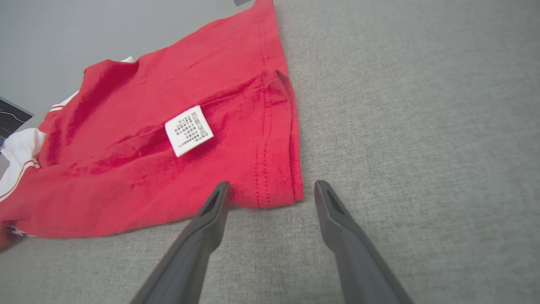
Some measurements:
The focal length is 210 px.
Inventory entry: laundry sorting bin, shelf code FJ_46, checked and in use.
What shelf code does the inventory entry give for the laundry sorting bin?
The shelf code is FJ_46.
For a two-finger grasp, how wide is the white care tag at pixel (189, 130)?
About 25 millimeters, judging by the image.
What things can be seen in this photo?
red cloth garment, white tag, two gripper fingers, grey surface
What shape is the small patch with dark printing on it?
roughly square
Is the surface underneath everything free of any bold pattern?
yes
